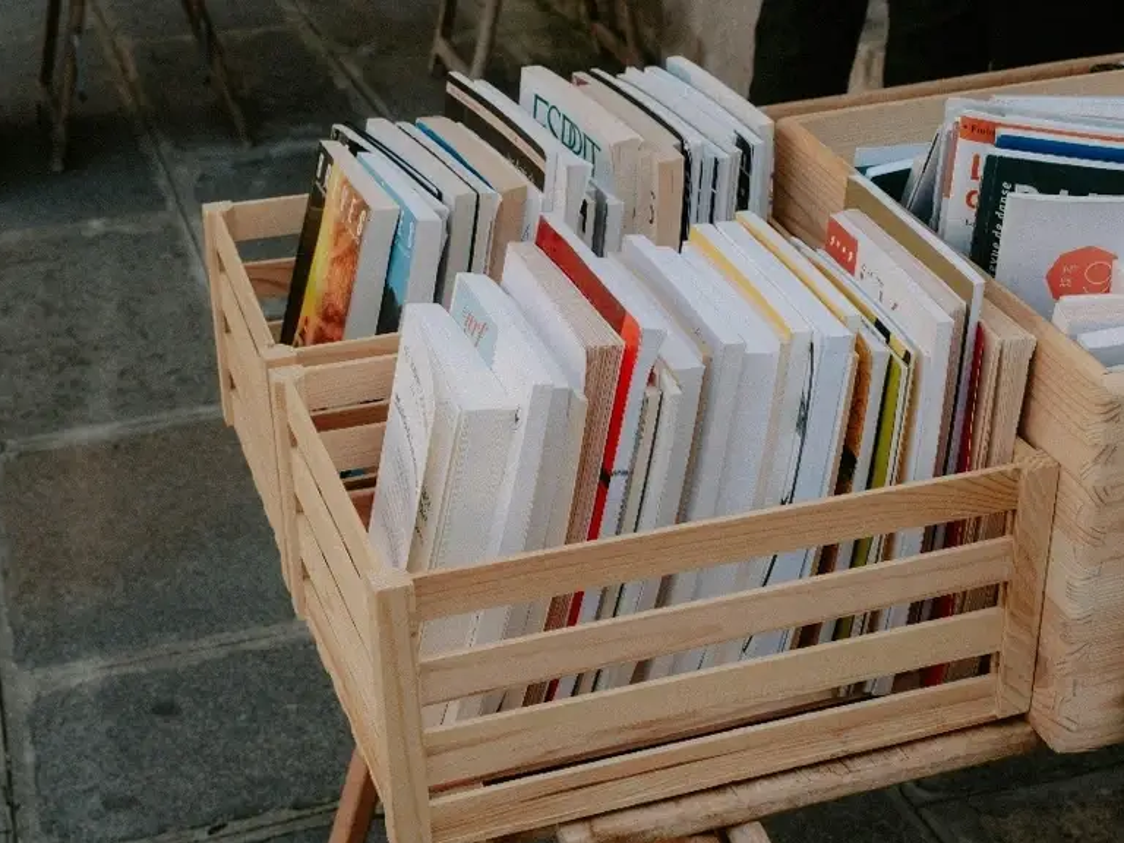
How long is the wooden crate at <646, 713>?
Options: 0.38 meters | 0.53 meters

0.38 meters

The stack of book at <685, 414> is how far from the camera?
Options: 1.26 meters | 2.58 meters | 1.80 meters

1.26 meters

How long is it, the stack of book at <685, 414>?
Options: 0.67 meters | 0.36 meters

0.36 meters

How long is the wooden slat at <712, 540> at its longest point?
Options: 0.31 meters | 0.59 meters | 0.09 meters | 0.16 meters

0.31 meters

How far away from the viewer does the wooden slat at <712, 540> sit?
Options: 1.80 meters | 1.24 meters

1.24 meters

